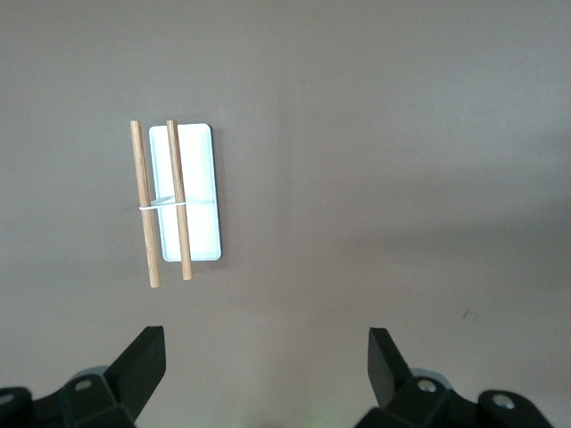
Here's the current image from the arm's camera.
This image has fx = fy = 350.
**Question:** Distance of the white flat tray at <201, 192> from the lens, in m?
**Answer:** 0.605 metres.

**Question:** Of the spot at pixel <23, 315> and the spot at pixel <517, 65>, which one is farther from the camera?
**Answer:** The spot at pixel <23, 315>.

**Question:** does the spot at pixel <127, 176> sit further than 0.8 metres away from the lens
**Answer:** No.

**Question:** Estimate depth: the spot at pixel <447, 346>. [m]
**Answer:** 0.644 metres.

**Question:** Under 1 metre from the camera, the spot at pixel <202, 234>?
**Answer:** Yes.

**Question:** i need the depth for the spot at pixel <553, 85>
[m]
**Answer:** 0.564 metres.

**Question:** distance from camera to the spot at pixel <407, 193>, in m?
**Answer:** 0.601 metres.

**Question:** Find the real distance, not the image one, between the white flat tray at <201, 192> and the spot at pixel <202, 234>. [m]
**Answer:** 0.075 metres.

